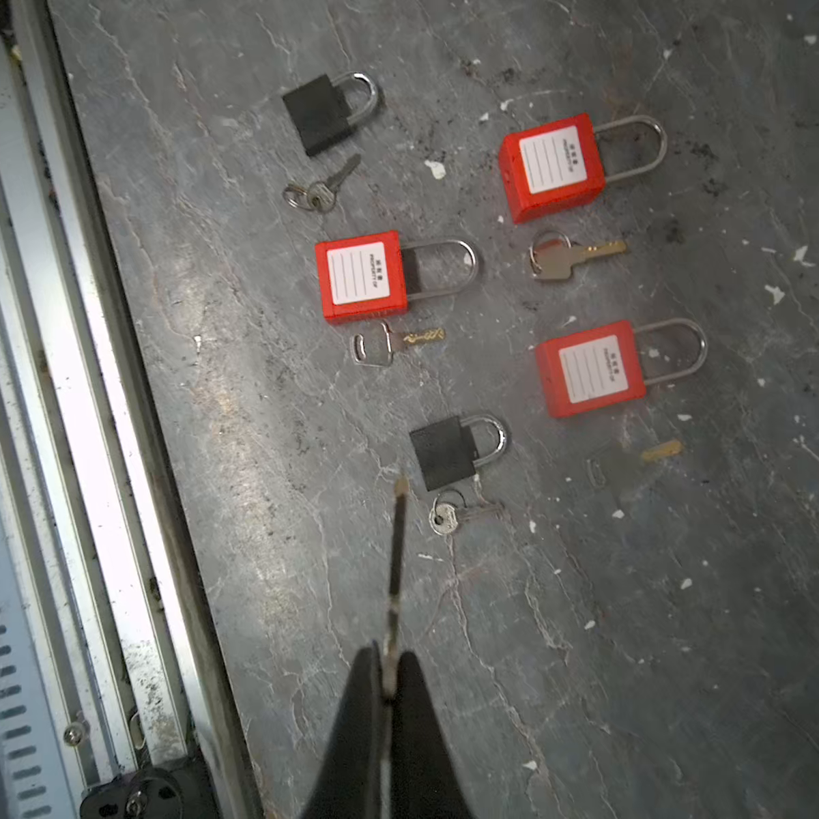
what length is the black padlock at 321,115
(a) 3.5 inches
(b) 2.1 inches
b
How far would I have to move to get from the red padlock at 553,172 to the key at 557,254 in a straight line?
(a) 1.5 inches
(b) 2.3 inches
a
